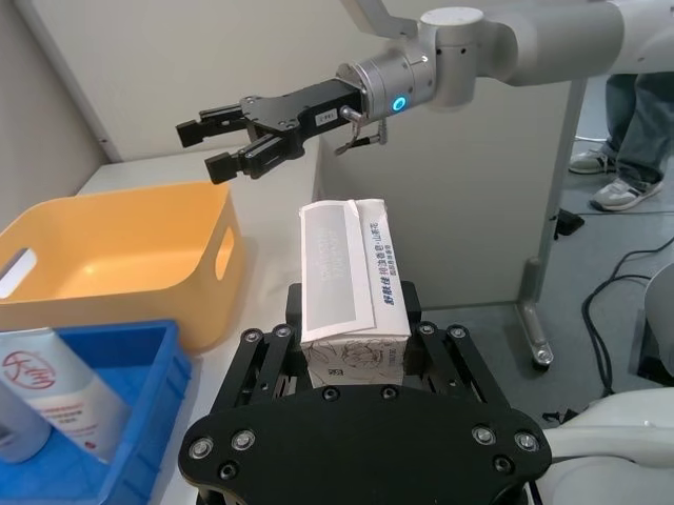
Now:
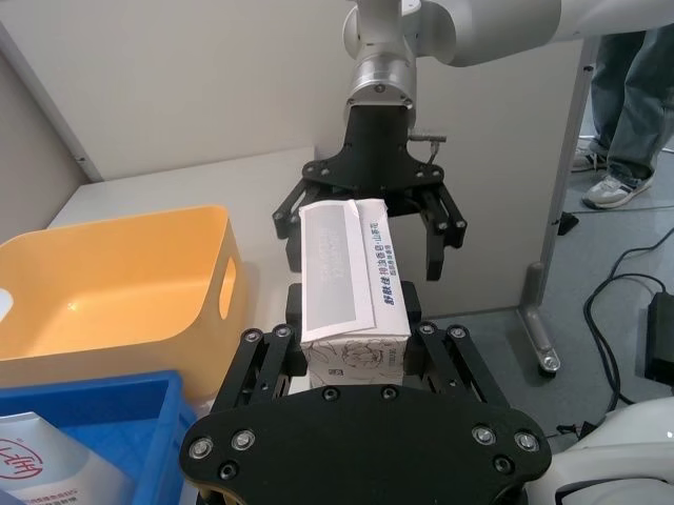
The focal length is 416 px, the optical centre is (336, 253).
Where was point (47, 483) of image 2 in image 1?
[58, 395]
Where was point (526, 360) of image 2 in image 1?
[520, 353]
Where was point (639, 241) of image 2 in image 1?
[644, 243]
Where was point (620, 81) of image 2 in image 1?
[631, 83]
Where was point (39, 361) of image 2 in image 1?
[56, 305]
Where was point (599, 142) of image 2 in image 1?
[611, 145]
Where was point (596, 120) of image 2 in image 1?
[609, 122]
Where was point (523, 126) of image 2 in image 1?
[521, 122]
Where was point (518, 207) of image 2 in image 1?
[516, 202]
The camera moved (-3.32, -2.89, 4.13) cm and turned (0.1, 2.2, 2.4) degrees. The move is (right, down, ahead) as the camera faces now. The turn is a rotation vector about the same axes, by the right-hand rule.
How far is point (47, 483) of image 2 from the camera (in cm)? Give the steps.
Match in image 1: (58, 395)
Lens distortion: small
With the camera's turn undone = (58, 395) rotated by (-0.1, -2.2, -2.4) degrees = (41, 412)
Parallax in y = 412 - 483 = -71 px
Pixels from centre = 412 - 253 = 159 px
Depth = (focal length * move down - pixels from centre * move ahead) / parallax = (416 * (-2.89) - 159 * 4.13) / (-71) = (-1202.24 - 656.67) / (-71) = -1858.91 / (-71) = 26.2 cm
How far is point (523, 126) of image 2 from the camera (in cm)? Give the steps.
Match in image 1: (521, 122)
Lens distortion: small
With the camera's turn undone = (521, 122) rotated by (-0.1, -2.2, -2.4) degrees = (497, 118)
Parallax in x = 497 - 523 = -26 px
Pixels from centre = 497 - 336 = 161 px
Depth = (focal length * move right - pixels from centre * move ahead) / parallax = (416 * (-3.32) - 161 * 4.13) / (-26) = (-1381.12 - 664.93) / (-26) = -2046.05 / (-26) = 78.7 cm
